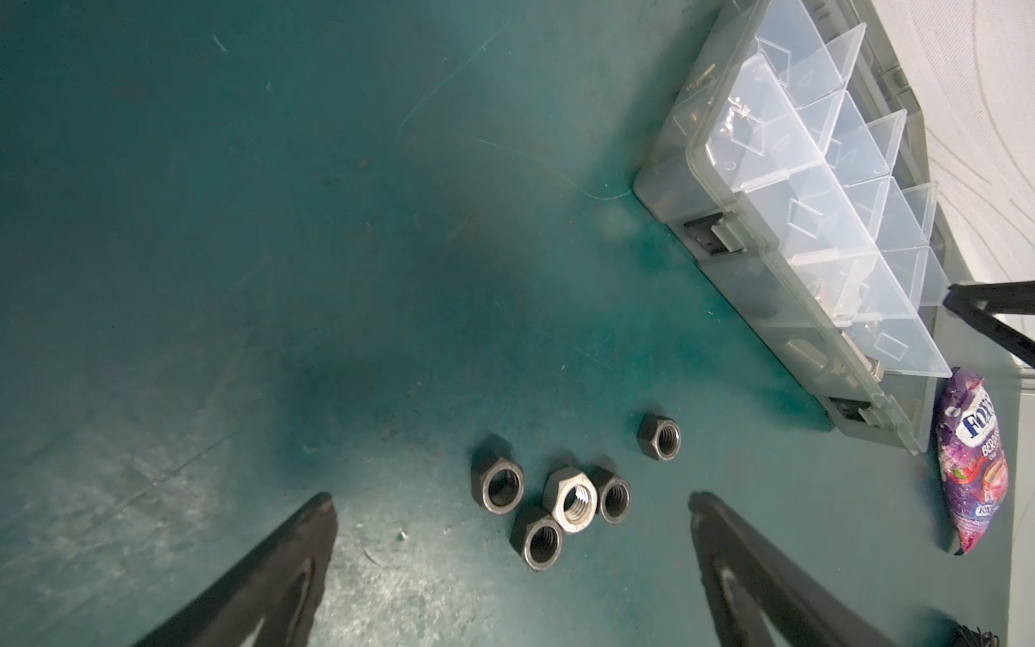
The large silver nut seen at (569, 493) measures 1.1 inches across.
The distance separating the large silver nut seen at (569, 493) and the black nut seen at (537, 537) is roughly 1.0 inches.
